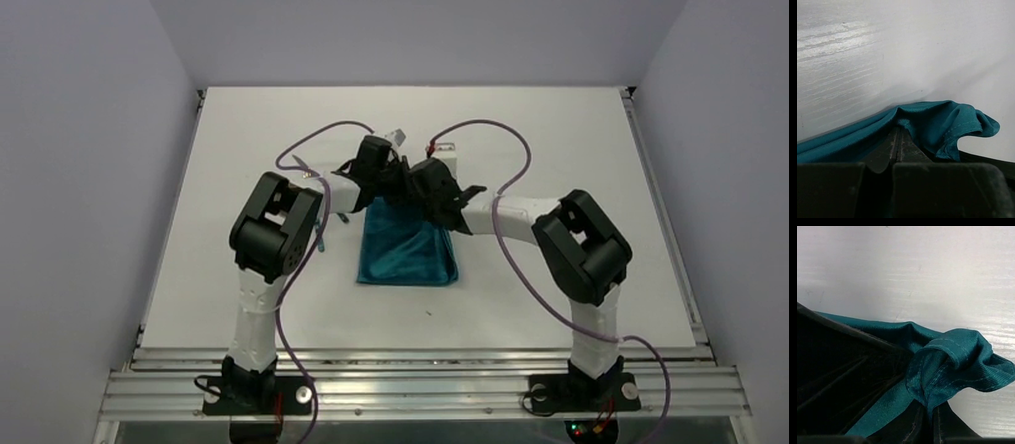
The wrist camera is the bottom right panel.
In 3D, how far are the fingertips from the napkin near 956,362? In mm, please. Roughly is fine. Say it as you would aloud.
Forty-seven millimetres
